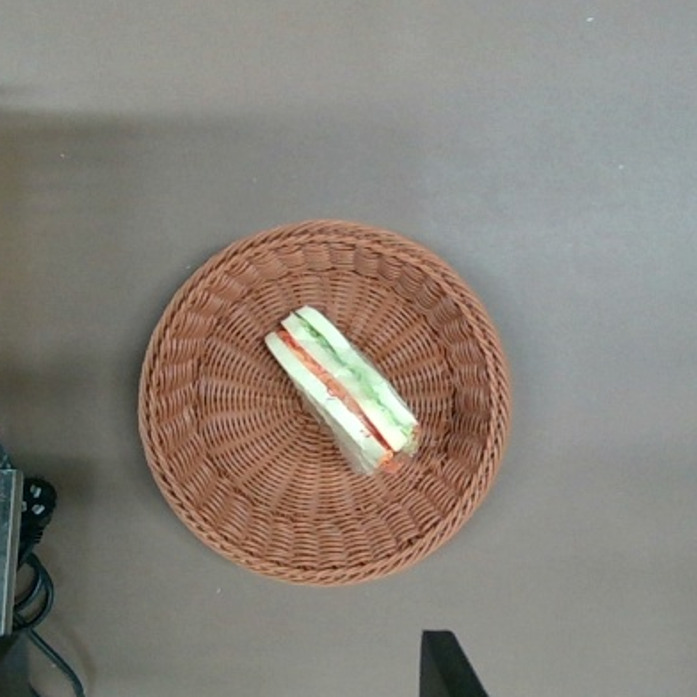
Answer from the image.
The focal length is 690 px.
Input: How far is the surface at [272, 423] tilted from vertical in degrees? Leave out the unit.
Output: 88
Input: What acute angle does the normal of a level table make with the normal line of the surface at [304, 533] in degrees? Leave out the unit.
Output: 45
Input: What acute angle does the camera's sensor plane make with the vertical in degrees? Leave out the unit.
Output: 83
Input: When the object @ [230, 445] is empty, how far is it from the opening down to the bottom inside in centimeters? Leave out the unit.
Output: 4
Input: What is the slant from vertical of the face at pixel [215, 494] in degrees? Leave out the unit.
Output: 40
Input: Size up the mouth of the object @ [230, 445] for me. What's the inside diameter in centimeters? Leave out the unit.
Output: 27
